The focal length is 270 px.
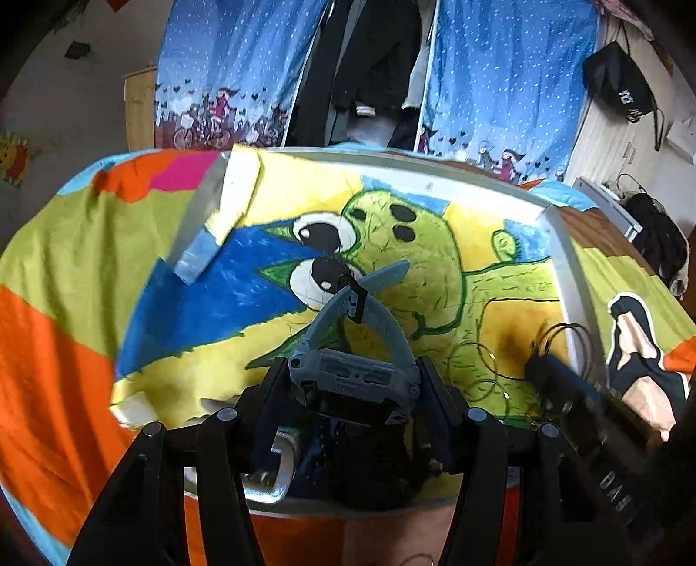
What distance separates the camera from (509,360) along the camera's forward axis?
179 millimetres

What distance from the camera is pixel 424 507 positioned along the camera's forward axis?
0.11 meters

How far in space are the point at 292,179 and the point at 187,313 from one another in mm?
137

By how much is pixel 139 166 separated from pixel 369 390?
49.5 cm

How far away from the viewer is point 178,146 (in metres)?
0.77

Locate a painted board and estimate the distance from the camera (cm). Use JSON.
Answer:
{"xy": [270, 348], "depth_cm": 16.4}

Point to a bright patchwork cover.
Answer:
[57, 305]

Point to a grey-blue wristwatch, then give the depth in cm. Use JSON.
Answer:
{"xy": [348, 375], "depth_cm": 9.6}

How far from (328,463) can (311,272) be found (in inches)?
5.04

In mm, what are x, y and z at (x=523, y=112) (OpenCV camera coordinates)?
(615, -639, 631)

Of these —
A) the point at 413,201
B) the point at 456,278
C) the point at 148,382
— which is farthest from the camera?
the point at 413,201

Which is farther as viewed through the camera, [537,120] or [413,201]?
[537,120]

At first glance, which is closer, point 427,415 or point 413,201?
point 427,415

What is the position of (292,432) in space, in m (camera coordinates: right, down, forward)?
(-0.033, 0.082, 0.139)

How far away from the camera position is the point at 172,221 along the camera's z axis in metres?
0.23

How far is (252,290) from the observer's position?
179 millimetres

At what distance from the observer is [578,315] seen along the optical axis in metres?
0.19

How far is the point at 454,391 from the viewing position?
8.8 cm

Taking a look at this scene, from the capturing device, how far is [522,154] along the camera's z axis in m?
0.72

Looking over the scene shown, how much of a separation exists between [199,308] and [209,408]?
68mm
